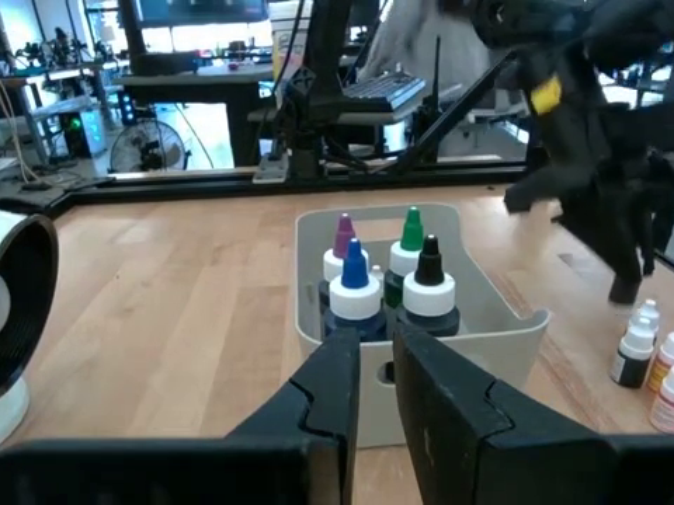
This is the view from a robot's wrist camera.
**Question:** How far back is the spot at (353, 164) relative to the spot at (427, 397), as seen by the camera?
**Answer:** Around 25.6 inches, I think.

**Question:** i need the depth for the spot at (209, 180)
**Answer:** That's 28.6 inches.

**Question:** Give the depth of the spot at (6, 72) relative to the camera.
**Answer:** Around 139.0 inches.

**Question:** Can you tell how far the spot at (37, 128) is from the camera?
**Answer:** That's 142.1 inches.

**Question:** The spot at (222, 373) — depth?
**Answer:** The depth is 13.0 inches.

**Question:** Could you estimate how far the spot at (20, 68) is from the camera?
**Answer:** Estimated at 141.6 inches.

